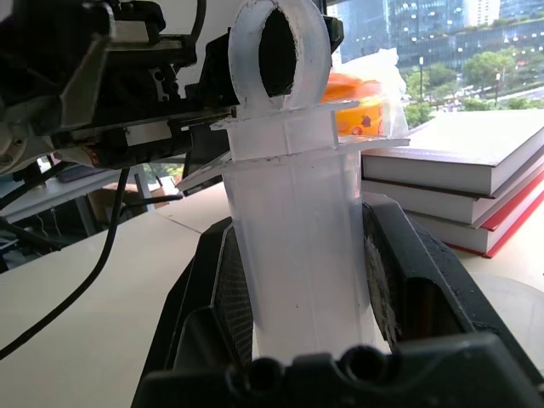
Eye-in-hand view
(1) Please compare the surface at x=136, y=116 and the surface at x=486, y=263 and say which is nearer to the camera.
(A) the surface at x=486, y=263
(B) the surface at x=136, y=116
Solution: (B) the surface at x=136, y=116
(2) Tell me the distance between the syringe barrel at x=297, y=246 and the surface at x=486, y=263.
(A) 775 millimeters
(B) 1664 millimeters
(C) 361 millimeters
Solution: (C) 361 millimeters
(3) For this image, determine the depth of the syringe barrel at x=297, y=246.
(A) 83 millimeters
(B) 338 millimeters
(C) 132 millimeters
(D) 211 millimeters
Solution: (A) 83 millimeters
